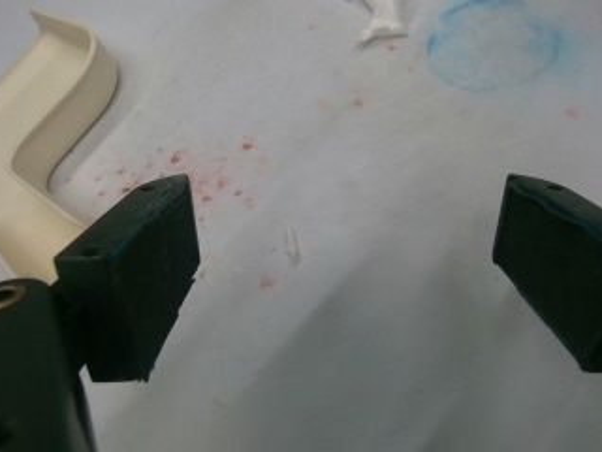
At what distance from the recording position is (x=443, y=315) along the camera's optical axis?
0.11 metres

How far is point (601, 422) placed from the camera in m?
0.09

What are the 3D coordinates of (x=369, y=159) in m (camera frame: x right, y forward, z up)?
(0.024, 0.140, 0.023)

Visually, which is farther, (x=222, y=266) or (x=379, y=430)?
(x=222, y=266)

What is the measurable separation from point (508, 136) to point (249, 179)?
90 mm

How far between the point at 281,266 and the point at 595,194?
0.10 meters

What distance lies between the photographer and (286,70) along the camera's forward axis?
6.85 inches

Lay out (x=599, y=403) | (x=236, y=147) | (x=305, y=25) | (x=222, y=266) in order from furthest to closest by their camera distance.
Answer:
(x=305, y=25) → (x=236, y=147) → (x=222, y=266) → (x=599, y=403)

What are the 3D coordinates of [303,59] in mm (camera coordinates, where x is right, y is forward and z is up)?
(1, 174, 71)

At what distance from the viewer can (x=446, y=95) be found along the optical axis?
141 mm

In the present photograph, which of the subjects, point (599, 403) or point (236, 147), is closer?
point (599, 403)

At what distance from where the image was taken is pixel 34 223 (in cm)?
17.3

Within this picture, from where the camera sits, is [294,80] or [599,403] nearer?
[599,403]

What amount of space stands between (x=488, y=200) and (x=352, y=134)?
53 mm

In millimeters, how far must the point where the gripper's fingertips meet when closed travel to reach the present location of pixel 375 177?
34

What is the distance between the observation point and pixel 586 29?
13.4 cm

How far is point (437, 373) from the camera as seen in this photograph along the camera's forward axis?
10.3 cm

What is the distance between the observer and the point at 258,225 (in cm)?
14.3

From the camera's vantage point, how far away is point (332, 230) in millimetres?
133

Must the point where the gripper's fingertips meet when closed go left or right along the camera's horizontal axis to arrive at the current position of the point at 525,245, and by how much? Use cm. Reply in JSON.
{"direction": "right", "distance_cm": 3.8}

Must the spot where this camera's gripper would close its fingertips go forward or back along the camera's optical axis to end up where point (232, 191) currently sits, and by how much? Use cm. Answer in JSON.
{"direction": "forward", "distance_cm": 4.6}

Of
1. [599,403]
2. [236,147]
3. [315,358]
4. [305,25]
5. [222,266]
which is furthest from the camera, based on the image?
[305,25]

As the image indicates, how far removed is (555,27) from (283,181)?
112mm

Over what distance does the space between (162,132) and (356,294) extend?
115 mm

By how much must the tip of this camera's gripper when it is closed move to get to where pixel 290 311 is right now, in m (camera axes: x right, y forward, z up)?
(-0.014, 0.017, -0.031)

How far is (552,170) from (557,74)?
3.8 centimetres

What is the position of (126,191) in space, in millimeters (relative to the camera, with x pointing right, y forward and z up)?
(-71, 172, 14)
